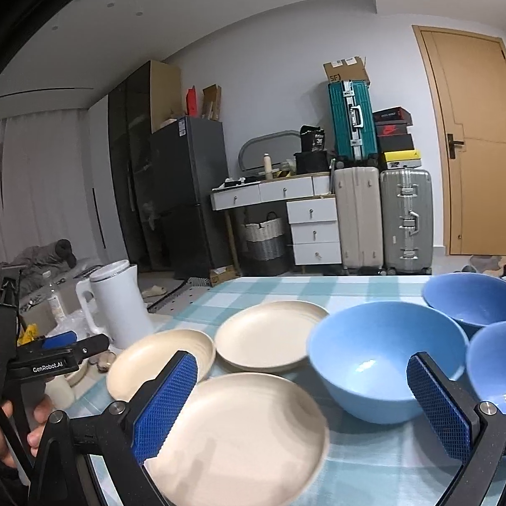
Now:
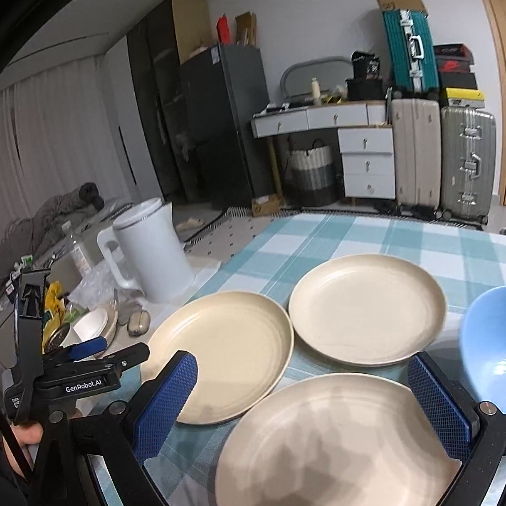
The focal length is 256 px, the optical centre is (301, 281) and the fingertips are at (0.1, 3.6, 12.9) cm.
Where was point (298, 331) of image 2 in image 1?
[222, 354]
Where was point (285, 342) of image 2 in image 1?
[211, 361]
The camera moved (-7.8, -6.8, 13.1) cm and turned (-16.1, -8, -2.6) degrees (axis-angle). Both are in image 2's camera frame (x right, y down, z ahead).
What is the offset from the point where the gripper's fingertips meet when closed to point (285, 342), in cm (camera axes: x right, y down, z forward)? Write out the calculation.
Match in image 1: (211, 361)
Lens distortion: too large to triangulate
Estimated depth ~ 31.2 cm
Right of the camera ~ -2.1 cm
Down from the camera ~ 7.7 cm
Offset = (right, down, depth) - fingertips = (-2.1, 7.7, 31.2) - (0.1, 3.6, 12.9) = (-2.2, 4.1, 18.3) cm
Between the fingers? no
